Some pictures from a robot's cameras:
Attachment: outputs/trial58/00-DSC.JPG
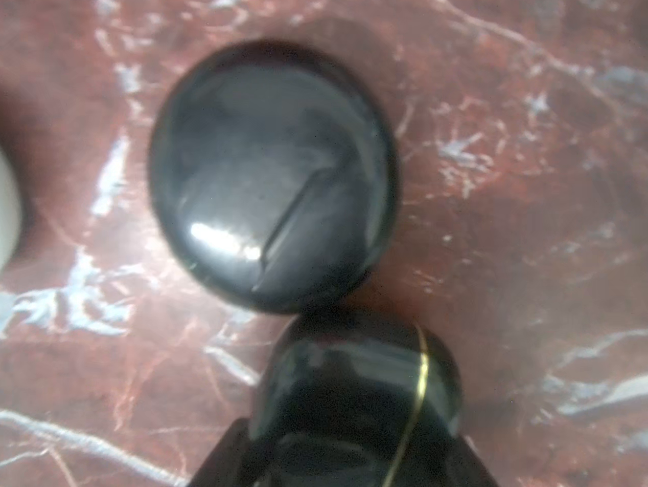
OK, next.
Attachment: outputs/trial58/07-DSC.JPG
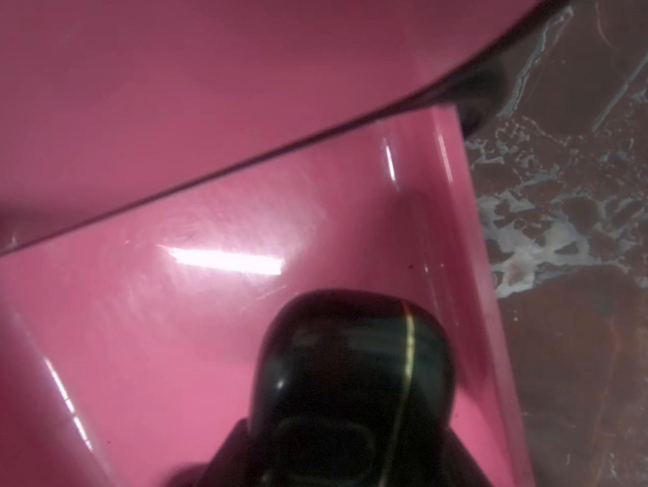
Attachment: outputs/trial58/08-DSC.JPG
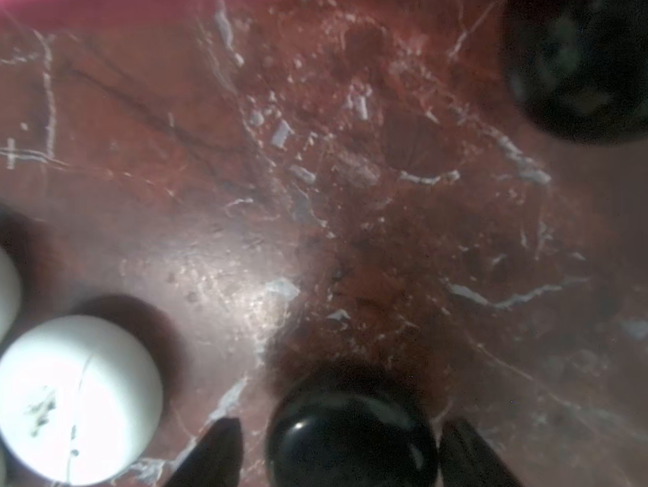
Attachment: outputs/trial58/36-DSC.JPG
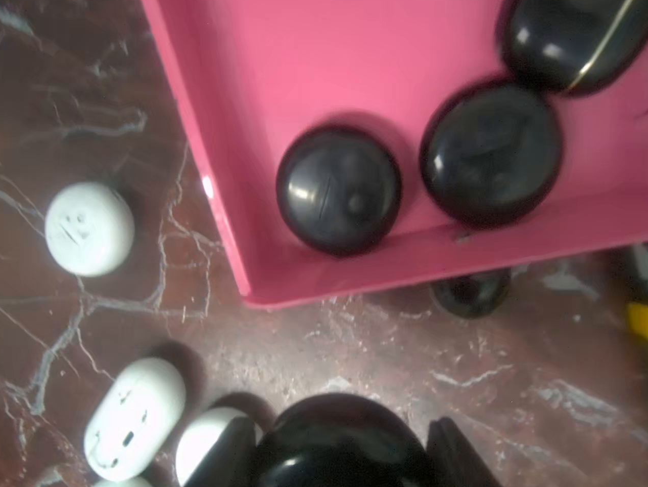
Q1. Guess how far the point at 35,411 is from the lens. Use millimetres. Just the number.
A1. 230

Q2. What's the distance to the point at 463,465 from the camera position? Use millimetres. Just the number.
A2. 73

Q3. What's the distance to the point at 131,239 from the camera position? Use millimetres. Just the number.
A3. 204

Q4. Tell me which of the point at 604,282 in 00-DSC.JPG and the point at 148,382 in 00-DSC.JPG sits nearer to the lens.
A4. point at 604,282 in 00-DSC.JPG

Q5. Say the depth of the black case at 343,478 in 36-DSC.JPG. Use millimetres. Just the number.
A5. 81

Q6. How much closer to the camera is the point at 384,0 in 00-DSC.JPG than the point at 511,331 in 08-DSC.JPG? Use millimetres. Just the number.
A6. 31

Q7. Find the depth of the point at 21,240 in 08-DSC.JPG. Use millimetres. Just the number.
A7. 121

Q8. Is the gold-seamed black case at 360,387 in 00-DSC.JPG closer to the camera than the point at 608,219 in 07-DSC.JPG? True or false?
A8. True

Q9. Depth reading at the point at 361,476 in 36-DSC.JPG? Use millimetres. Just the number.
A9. 81

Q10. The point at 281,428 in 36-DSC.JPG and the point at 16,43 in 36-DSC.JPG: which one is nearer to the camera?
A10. point at 281,428 in 36-DSC.JPG

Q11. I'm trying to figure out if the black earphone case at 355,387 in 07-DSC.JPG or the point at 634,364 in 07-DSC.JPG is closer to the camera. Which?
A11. black earphone case at 355,387 in 07-DSC.JPG

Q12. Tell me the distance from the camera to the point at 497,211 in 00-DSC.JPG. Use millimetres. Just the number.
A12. 78

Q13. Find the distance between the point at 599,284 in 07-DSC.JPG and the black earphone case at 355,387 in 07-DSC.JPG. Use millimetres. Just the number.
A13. 157

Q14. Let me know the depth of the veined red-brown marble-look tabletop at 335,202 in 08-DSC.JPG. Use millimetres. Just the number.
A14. 100

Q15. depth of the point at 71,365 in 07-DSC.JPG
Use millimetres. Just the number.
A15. 135

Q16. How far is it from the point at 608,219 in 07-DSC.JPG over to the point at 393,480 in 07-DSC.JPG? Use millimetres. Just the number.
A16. 161

